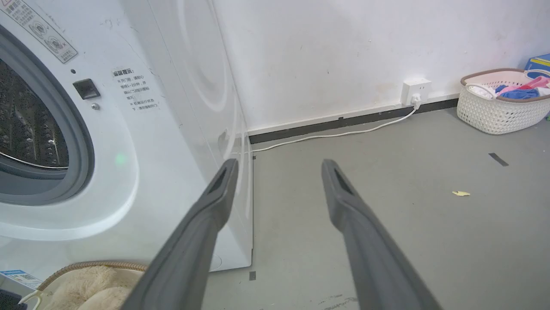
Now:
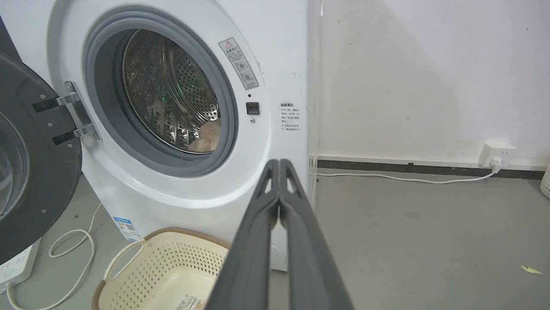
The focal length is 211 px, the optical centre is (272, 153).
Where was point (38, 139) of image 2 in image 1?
out of view
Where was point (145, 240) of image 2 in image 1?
[40, 290]
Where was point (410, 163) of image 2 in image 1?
[341, 118]
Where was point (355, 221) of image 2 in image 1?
[297, 190]
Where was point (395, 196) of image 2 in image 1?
[331, 154]
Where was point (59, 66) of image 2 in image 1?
out of view
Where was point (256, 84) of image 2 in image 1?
[74, 52]
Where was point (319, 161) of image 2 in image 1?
[250, 137]
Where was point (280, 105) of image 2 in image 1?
[113, 75]
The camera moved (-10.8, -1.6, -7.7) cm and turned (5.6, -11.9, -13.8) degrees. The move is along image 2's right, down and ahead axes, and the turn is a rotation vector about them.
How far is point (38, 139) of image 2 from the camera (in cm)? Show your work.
Match in image 1: out of view, so can't triangulate
Depth ≈ 40.3 cm
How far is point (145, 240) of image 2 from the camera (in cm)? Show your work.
Match in image 1: (40, 290)
Lens distortion: too large to triangulate
Depth ≈ 54.6 cm
